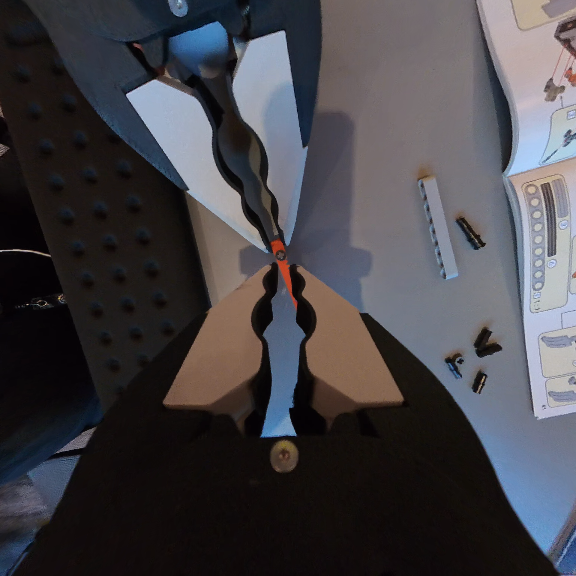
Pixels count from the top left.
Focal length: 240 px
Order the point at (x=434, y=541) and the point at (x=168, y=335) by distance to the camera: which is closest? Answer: Of the two, the point at (x=434, y=541) and the point at (x=168, y=335), the one nearest the camera is the point at (x=434, y=541).
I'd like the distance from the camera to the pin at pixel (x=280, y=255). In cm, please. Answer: The camera depth at the pin at pixel (x=280, y=255) is 16.0cm.
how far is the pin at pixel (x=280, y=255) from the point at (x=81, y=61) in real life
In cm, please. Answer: The 3D distance between the point at (x=81, y=61) and the pin at pixel (x=280, y=255) comes to 11.6cm.
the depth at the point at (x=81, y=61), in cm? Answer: From where the picture was taken, the point at (x=81, y=61) is about 8.3cm away.
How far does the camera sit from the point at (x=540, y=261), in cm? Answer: From where the picture was taken, the point at (x=540, y=261) is about 16.2cm away.
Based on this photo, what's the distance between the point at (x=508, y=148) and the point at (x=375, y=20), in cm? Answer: The vector from the point at (x=508, y=148) to the point at (x=375, y=20) has a length of 11.8cm.
